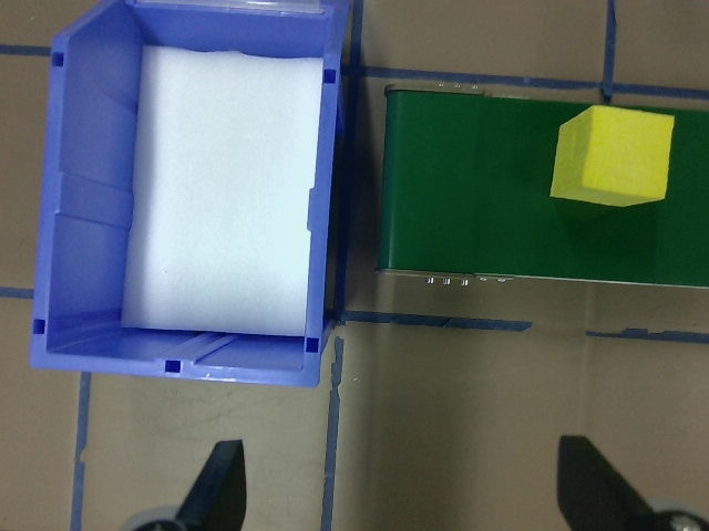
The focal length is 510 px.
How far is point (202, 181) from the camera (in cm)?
46.0
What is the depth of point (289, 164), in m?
0.459
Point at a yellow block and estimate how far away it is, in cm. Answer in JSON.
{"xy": [612, 160], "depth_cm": 35.7}
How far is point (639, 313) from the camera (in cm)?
48.4
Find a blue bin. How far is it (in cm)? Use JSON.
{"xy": [94, 77], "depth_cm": 39.2}
